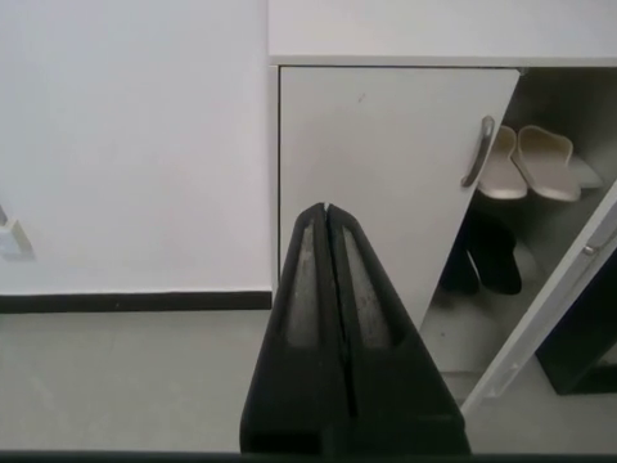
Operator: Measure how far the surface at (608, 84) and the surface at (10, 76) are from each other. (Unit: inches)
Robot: 34.0 inches
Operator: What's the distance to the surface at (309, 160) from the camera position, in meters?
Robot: 0.444 meters
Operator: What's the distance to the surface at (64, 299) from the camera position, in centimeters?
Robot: 94.8 centimeters
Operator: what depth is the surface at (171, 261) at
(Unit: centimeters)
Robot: 90.6 centimeters
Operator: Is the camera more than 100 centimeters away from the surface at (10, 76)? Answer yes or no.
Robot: no
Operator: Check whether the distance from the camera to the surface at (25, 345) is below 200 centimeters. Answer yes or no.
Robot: yes
